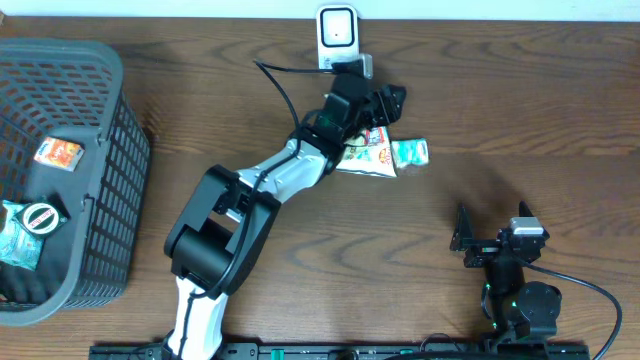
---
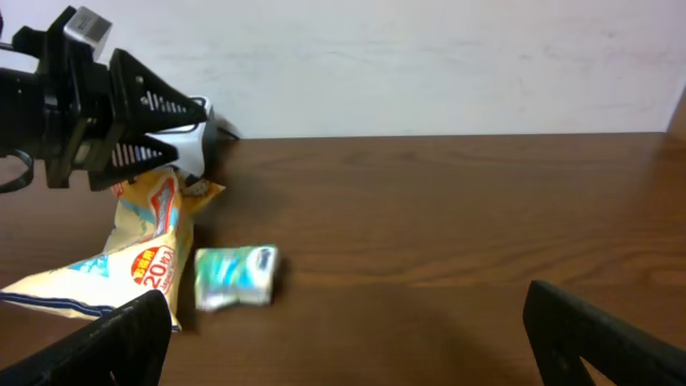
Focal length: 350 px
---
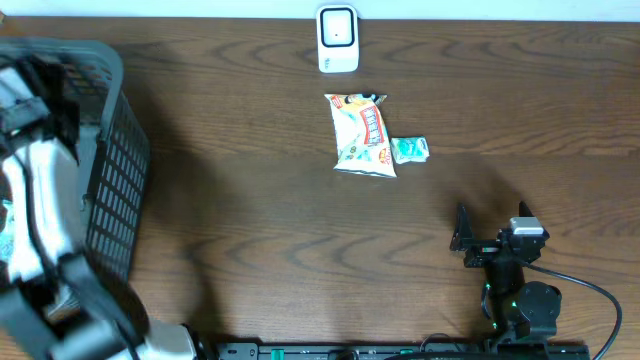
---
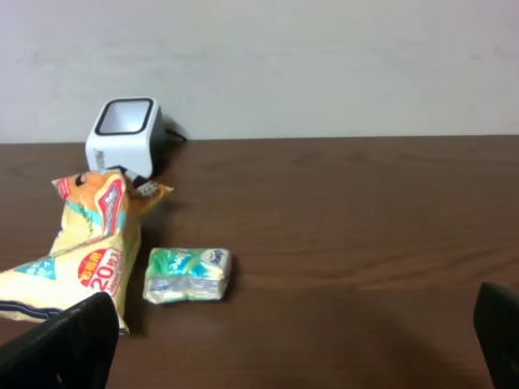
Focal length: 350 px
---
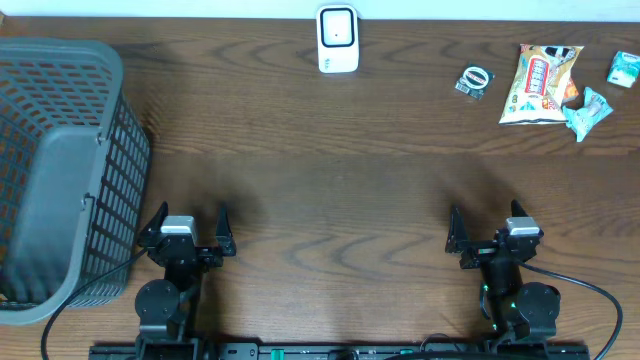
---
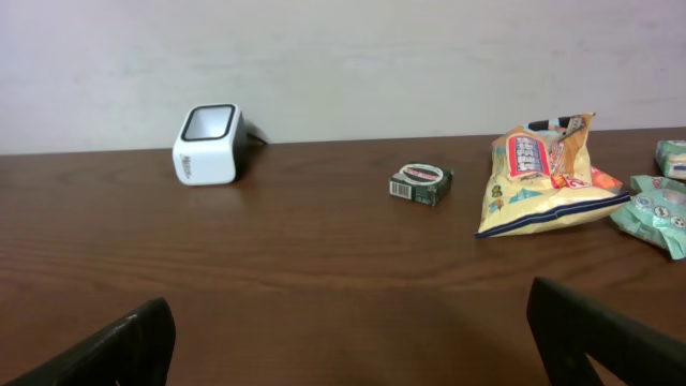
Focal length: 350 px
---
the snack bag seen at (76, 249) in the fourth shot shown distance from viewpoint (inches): 11.2
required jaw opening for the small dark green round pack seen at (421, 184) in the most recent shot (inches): 2.8
